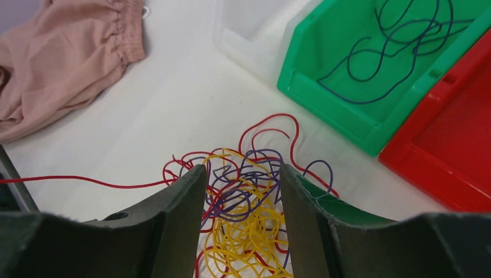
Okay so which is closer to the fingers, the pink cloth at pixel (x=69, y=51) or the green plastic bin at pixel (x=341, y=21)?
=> the green plastic bin
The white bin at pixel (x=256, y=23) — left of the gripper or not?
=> no
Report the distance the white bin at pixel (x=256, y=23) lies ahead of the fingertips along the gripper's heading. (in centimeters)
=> 26.0 cm
